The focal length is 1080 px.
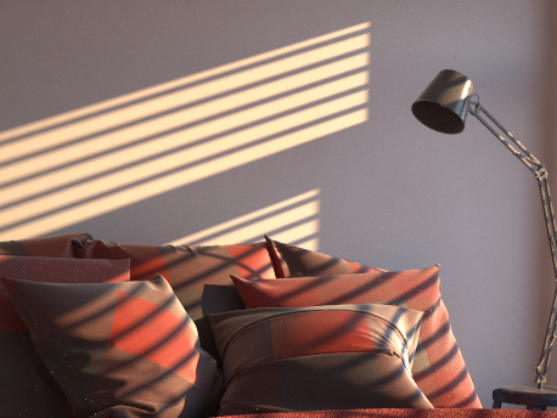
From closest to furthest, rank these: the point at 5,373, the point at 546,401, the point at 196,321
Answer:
the point at 5,373
the point at 196,321
the point at 546,401

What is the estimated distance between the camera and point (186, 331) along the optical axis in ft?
10.1

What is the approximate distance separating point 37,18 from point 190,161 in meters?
0.69

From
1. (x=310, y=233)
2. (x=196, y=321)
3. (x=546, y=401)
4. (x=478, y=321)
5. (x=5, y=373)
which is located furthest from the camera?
(x=478, y=321)

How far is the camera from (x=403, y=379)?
9.44 feet

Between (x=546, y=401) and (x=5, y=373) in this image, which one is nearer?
(x=5, y=373)

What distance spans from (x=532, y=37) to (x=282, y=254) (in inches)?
59.7

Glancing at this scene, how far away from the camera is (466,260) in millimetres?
4292

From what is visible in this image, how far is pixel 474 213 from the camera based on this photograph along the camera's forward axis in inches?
170

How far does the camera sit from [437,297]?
3520mm

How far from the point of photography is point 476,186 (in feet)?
14.2

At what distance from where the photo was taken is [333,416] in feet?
7.30

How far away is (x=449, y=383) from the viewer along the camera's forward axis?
3.27 meters

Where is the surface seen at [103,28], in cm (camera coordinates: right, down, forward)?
(-59, -61, 374)

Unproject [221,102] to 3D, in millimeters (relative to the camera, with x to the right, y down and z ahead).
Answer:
(-200, -377, 3899)

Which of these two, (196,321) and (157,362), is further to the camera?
(196,321)

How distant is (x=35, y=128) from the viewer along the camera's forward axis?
11.9 ft

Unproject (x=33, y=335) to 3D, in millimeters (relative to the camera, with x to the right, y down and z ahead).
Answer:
(-653, 340, 2881)

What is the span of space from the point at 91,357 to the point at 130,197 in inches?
41.1

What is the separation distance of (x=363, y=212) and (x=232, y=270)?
0.77 meters

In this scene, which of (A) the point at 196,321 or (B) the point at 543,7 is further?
(B) the point at 543,7

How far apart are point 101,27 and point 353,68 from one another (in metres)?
0.96

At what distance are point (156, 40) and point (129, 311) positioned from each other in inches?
47.2
